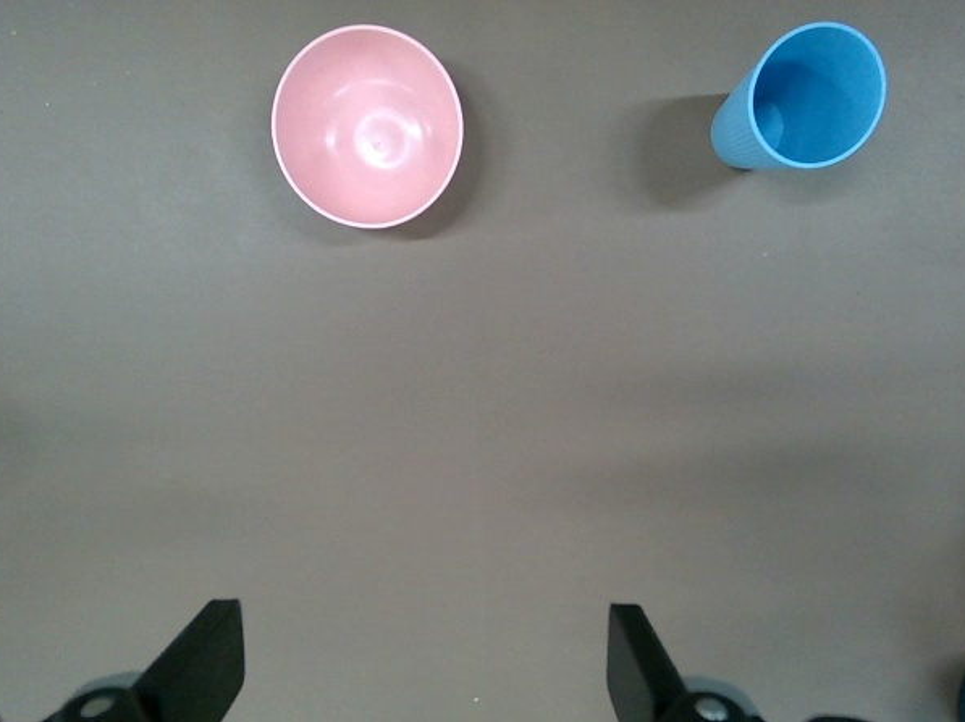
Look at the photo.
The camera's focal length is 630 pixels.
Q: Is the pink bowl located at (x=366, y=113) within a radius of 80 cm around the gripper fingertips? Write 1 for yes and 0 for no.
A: 1
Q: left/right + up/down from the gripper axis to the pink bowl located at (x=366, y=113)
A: left by 6.7 cm; up by 23.2 cm
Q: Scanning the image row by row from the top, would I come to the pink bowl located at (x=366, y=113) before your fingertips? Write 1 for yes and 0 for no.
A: 1
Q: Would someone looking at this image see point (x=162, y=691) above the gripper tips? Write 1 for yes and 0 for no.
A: 0
